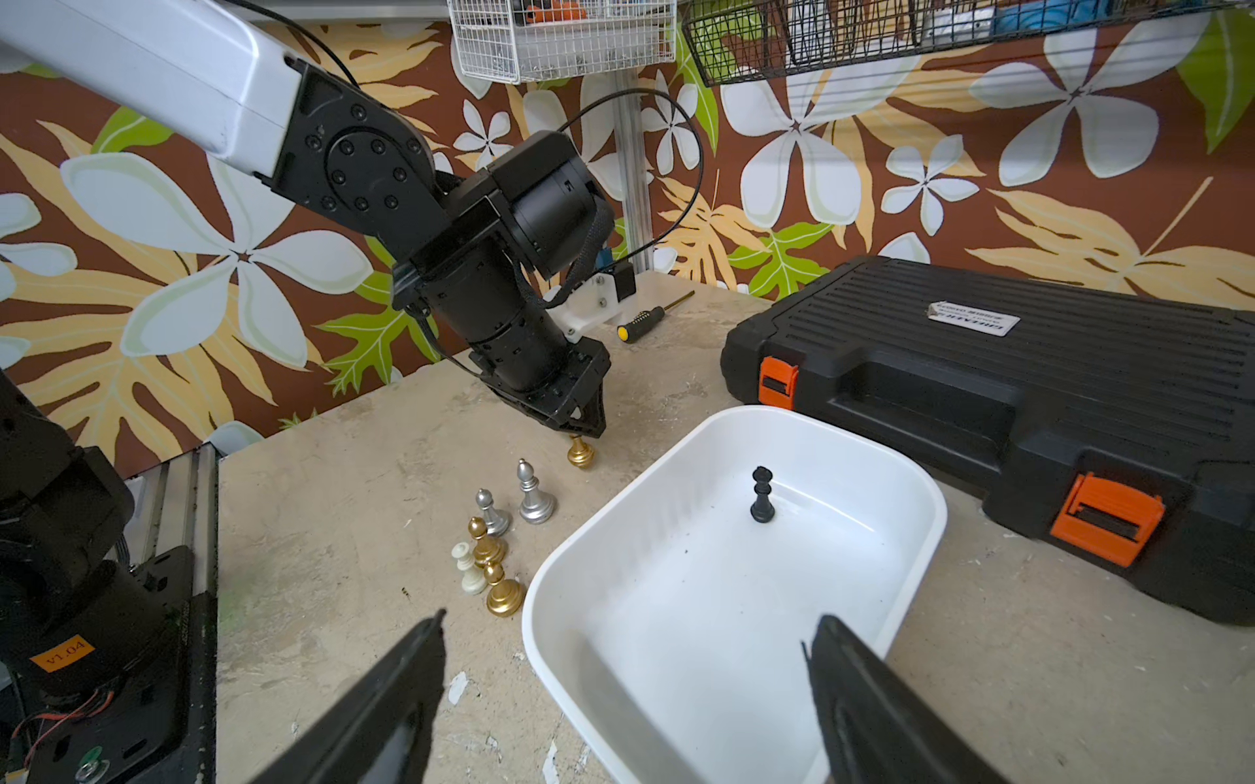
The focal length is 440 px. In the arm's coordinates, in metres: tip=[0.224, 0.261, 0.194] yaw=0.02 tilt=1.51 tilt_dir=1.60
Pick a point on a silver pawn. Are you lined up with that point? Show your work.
Silver pawn: pixel (499, 518)
Going straight down, the gripper lands: below the image
Error right in the image ≈ -0.132 m
Error up in the image ≈ 0.217 m
Image right, in the arm's axes = (cos(yaw), sin(yaw)) = (cos(0.02), sin(0.02)) = (1.000, 0.020)
Image up, in the arm's axes = (-sin(yaw), cos(yaw)) = (-0.020, 1.000)
Move = error right × image right + error up × image up = -0.132 × (1.000, 0.020) + 0.217 × (-0.020, 1.000) = (-0.136, 0.214) m
Target = tip + move = (0.224, 0.261) + (-0.136, 0.214) = (0.088, 0.475) m
Distance to move = √((-0.136)² + 0.214²) = 0.254 m
Lined up (within 0.02 m)? 0.254 ≥ 0.02, so no
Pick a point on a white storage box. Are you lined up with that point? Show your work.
White storage box: pixel (682, 597)
Going straight down, the gripper lands: below the image
Error right in the image ≈ 0.015 m
Error up in the image ≈ 0.138 m
Image right, in the arm's axes = (cos(yaw), sin(yaw)) = (cos(0.02), sin(0.02)) = (1.000, 0.020)
Image up, in the arm's axes = (-sin(yaw), cos(yaw)) = (-0.020, 1.000)
Move = error right × image right + error up × image up = 0.015 × (1.000, 0.020) + 0.138 × (-0.020, 1.000) = (0.012, 0.138) m
Target = tip + move = (0.224, 0.261) + (0.012, 0.138) = (0.236, 0.399) m
Distance to move = √(0.012² + 0.138²) = 0.139 m
Lined up (within 0.02 m)? 0.139 ≥ 0.02, so no
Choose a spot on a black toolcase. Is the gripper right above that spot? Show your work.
Black toolcase: pixel (1091, 415)
Going straight down, the gripper lands: below the image
Error right in the image ≈ 0.287 m
Error up in the image ≈ 0.180 m
Image right, in the arm's axes = (cos(yaw), sin(yaw)) = (cos(0.02), sin(0.02)) = (1.000, 0.020)
Image up, in the arm's axes = (-sin(yaw), cos(yaw)) = (-0.020, 1.000)
Move = error right × image right + error up × image up = 0.287 × (1.000, 0.020) + 0.180 × (-0.020, 1.000) = (0.283, 0.186) m
Target = tip + move = (0.224, 0.261) + (0.283, 0.186) = (0.507, 0.447) m
Distance to move = √(0.283² + 0.186²) = 0.339 m
Lined up (within 0.02 m)? 0.339 ≥ 0.02, so no
